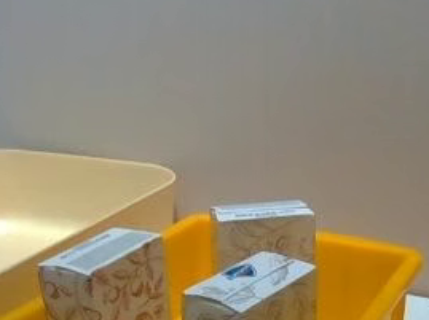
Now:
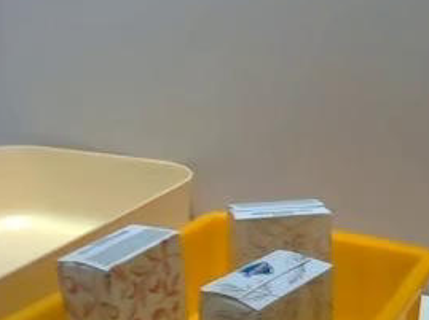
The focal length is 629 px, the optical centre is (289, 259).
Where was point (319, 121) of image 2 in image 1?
[302, 122]
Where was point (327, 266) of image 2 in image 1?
[311, 267]
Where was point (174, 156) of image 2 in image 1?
[157, 159]
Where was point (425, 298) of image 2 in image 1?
[409, 298]
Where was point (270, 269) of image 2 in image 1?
[253, 271]
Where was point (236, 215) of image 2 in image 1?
[219, 217]
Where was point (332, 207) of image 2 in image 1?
[315, 208]
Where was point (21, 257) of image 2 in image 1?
[2, 262]
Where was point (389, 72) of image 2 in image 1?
[371, 72]
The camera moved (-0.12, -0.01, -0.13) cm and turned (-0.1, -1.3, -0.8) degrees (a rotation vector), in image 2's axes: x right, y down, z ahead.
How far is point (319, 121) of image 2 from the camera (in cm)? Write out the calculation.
Same point in image 1: (302, 122)
Lens distortion: small
With the camera's turn undone = (302, 122) rotated by (0.1, 1.3, 0.8) degrees = (318, 121)
Parallax in x = 318 − 319 = -1 px, too small to triangulate
Estimated depth ≈ 51.3 cm
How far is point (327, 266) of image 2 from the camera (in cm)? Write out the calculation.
Same point in image 1: (311, 267)
Lens distortion: small
With the camera's turn undone = (311, 267) rotated by (0.1, 1.3, 0.8) degrees = (325, 266)
Parallax in x = 325 − 327 = -2 px, too small to triangulate
Estimated depth ≈ 31.0 cm
